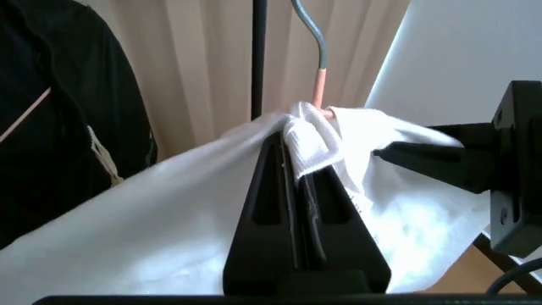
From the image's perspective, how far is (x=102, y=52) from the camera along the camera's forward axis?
0.390m

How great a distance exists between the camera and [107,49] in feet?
1.306

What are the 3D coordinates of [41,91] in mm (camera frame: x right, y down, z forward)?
(-276, -73, 325)

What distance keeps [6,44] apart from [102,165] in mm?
177

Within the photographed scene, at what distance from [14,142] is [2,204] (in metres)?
0.077

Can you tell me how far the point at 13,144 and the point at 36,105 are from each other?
5.1 centimetres

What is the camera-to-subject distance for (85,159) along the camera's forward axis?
33.8 centimetres

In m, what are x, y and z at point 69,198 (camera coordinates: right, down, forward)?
(-0.253, 0.059, 0.340)

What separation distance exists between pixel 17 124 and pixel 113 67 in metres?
0.150

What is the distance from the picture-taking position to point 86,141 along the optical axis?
13.22 inches

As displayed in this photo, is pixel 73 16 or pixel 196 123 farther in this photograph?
pixel 196 123

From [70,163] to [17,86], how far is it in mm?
101

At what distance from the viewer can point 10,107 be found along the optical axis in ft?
1.000

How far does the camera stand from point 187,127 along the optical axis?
92.4 centimetres

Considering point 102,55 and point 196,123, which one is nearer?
point 102,55

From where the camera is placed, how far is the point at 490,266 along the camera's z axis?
115.4cm

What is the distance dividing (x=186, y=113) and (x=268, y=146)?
813 mm

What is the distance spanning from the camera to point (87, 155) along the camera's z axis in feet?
1.115

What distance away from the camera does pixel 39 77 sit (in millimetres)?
319

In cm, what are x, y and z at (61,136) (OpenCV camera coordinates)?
(-26.5, -1.9, 34.2)
